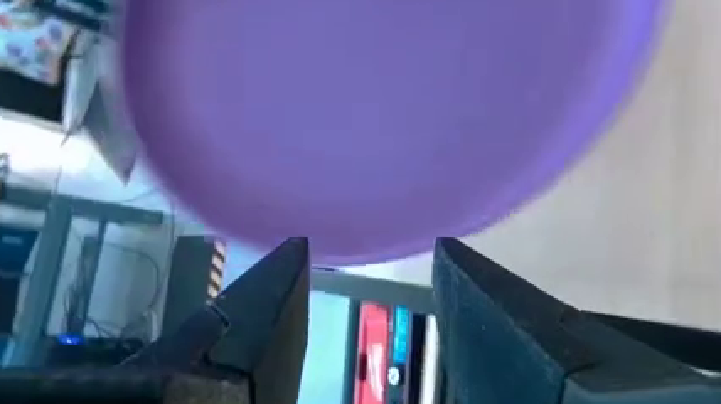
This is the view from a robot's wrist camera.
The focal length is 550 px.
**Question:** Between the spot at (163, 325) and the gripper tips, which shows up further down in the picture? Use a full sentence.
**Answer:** In the picture, the spot at (163, 325) appears further down.

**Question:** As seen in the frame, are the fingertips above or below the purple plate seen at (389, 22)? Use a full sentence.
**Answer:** In the frame, the fingertips are below the purple plate seen at (389, 22).

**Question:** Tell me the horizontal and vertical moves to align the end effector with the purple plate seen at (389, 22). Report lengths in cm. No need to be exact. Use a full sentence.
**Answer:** The gripper is lined up with the purple plate once it moves 1 cm right and 4 cm up.

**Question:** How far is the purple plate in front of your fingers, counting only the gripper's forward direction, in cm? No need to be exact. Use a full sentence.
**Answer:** Only counting the approach direction, the purple plate is forward of the fingertip plane by 11 cm.

